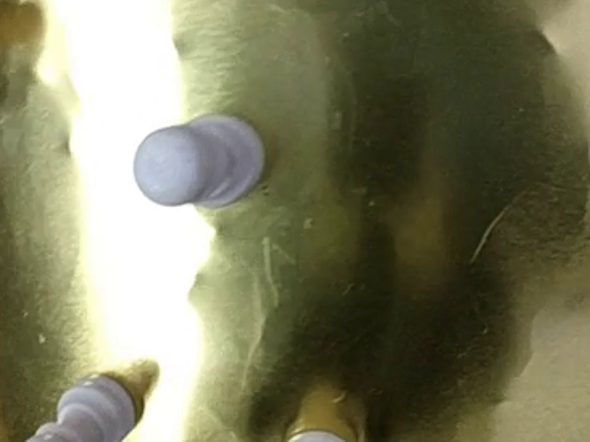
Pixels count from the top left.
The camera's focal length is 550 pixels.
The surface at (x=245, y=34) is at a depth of 3.6 in.
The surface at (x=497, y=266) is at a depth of 3.6 in.
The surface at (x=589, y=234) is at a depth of 3.5 in.
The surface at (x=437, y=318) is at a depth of 3.7 in.
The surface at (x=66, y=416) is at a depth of 3.7 in.
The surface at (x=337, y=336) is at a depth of 3.9 in.
